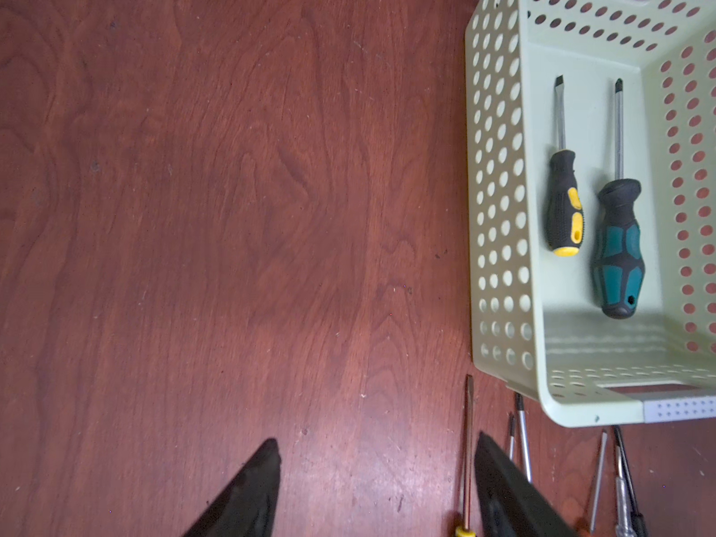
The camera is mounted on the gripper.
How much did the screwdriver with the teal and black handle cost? The photo doesn't show what it cost, so I can't tell.
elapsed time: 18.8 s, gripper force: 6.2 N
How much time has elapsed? The elapsed time is 18.8 s.
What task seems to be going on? Sorting screwdrivers into a basket
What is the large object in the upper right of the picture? A pale plastic basket with holes
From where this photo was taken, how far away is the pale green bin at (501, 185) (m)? 0.188 m
